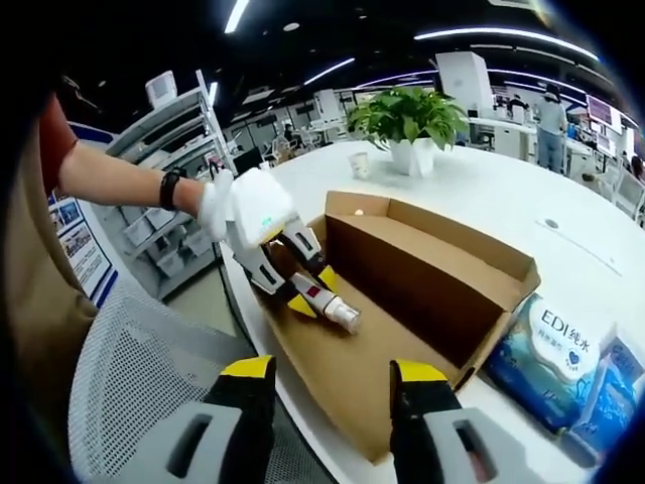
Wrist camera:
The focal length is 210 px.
The shoe box near column 423, row 272 or the bottle near column 328, row 300, which one's closer?
The shoe box.
Let me check the distance from the potted plant near column 408, row 121 to the point at column 275, row 127.
625.1 centimetres.
The white worktop near column 504, row 192 is how far from the camera?
42.7 centimetres.
distance camera the point at column 334, row 322
27.5 centimetres.
So which is further, the point at column 215, row 213 or the potted plant near column 408, row 121?
The potted plant near column 408, row 121.
